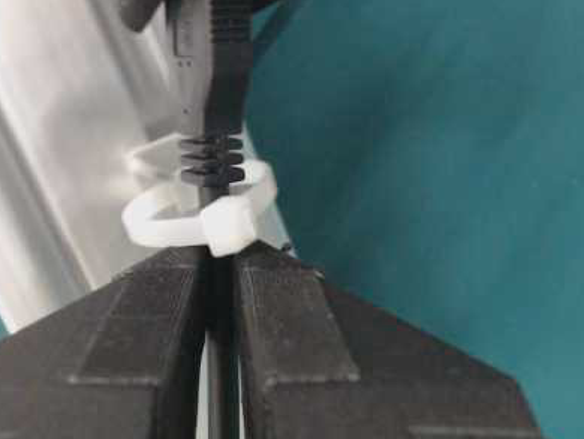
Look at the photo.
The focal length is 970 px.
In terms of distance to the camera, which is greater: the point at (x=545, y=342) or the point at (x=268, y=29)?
The point at (x=545, y=342).

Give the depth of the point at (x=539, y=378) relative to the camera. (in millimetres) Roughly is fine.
262mm.

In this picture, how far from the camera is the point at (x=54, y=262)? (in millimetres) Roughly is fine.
193mm.

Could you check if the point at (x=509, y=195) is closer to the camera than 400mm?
Yes.

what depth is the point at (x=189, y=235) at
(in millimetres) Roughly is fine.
151mm.

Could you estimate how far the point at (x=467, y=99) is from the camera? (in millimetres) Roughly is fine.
235mm.

